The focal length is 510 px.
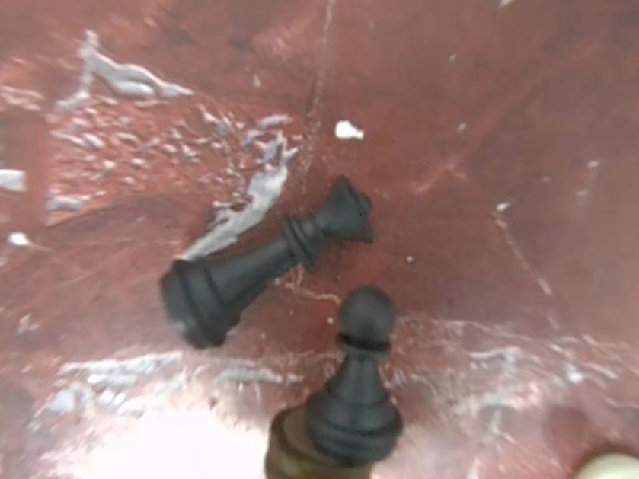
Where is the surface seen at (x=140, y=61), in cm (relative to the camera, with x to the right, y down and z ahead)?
(-3.7, -3.4, 10.3)

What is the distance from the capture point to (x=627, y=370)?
11.5 cm

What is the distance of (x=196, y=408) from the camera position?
4.62 inches

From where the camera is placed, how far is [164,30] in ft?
0.33

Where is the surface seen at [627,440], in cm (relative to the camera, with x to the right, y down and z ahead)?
(6.7, 4.1, 11.8)

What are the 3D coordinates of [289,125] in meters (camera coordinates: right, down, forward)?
(-0.007, -0.022, 0.105)

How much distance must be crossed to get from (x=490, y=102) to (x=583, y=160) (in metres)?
0.02

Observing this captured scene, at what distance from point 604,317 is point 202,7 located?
0.10 m

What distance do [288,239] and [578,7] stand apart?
69 mm

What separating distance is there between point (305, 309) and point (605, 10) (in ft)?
0.26

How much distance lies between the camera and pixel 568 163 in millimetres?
106

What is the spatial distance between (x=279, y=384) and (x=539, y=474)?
62mm

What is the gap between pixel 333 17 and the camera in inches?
3.99

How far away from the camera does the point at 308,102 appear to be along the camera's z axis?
0.342ft

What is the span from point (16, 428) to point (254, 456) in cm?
5.8

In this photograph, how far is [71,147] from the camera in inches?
4.19

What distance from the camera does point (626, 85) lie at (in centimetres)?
10.4

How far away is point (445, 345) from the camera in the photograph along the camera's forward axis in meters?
0.11
